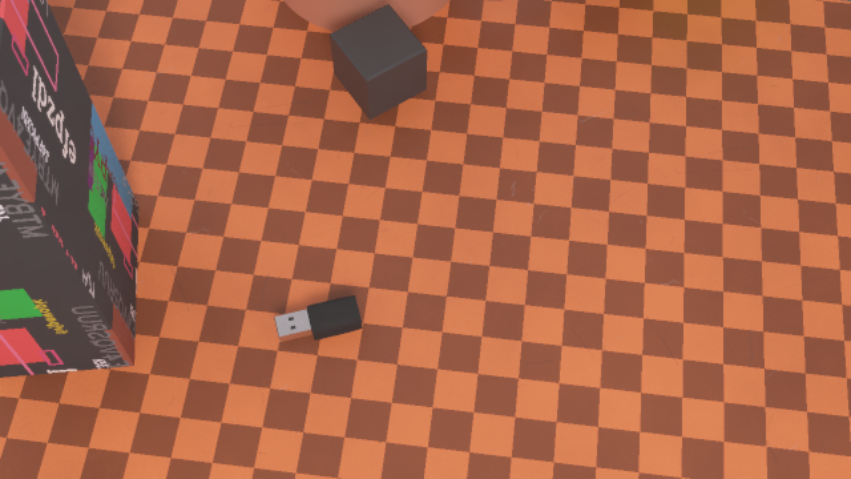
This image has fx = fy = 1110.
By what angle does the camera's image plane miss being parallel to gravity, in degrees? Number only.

62

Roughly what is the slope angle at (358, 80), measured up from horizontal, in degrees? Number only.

89

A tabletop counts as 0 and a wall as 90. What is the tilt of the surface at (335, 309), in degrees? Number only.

1

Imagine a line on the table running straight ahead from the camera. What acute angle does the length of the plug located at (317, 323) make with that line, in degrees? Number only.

75

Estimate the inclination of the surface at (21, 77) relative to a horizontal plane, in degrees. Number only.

90

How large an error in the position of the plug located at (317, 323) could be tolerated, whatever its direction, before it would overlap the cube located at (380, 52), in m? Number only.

0.081

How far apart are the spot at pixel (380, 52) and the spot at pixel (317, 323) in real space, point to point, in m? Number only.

0.110

